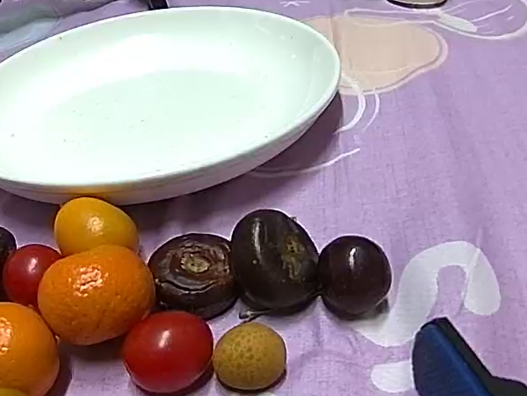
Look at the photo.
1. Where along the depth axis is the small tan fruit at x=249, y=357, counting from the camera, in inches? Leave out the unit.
6.9
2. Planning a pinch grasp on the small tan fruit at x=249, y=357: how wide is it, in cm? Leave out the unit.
2.5
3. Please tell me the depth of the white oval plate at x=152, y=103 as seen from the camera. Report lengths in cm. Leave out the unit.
37.4
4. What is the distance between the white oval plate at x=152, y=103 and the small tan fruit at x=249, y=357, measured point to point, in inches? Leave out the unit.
9.1
